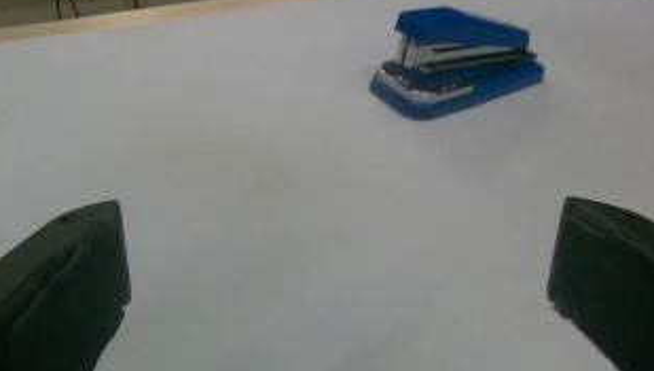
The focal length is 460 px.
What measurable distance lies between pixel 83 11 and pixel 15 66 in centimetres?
118.8

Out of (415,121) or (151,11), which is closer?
(415,121)

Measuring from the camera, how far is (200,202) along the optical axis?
8.81 inches

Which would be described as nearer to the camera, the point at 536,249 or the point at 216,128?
the point at 536,249

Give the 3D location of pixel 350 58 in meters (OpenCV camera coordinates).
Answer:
(0.018, -0.101, 0.368)

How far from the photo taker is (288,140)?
0.271 metres

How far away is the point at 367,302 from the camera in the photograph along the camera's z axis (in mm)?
188

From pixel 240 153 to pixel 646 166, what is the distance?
0.239 m

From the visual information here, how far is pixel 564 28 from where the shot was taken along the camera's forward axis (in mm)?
454

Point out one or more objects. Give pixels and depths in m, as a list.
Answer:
- stapler (458,73): 0.320 m

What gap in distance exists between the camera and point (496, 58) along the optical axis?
0.334 meters

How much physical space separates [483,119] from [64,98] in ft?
0.901

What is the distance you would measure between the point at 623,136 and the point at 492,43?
4.02 inches

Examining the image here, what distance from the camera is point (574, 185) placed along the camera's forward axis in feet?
0.862

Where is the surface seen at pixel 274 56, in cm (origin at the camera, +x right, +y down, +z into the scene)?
(-4.2, -10.1, 35.9)

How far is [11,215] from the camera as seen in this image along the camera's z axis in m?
0.205

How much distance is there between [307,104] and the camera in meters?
0.306

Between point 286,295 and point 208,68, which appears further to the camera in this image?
point 208,68
